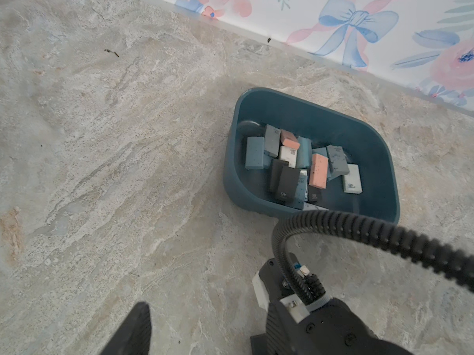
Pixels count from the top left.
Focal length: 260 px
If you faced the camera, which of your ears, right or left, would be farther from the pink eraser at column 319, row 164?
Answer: right
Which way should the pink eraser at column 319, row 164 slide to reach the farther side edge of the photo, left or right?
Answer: left
